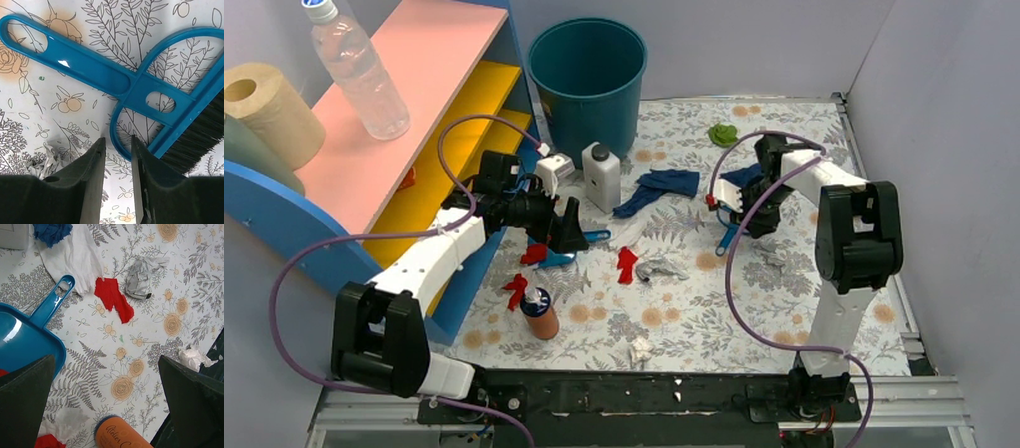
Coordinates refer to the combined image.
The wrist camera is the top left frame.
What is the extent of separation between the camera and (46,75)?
0.124 m

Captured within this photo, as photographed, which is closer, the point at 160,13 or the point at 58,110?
the point at 160,13

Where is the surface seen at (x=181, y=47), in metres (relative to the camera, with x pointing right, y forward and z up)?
(0.039, 0.111, 0.037)

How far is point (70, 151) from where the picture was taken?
159 millimetres

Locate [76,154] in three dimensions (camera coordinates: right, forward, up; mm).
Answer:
(-29, 160, -34)

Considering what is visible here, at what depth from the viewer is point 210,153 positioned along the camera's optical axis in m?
0.154

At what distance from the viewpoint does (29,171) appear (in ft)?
0.545

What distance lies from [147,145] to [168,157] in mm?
18

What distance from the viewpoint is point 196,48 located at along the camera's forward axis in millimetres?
112

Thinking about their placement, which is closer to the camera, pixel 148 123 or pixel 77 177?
pixel 77 177

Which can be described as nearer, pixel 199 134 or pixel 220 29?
pixel 220 29

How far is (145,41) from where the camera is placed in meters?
0.111

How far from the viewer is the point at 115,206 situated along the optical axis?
19.8 centimetres

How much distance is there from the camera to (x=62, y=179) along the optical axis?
0.071 meters

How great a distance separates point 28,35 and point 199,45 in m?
0.096

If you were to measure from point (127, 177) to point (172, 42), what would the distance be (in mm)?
117

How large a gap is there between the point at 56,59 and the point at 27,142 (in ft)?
0.243
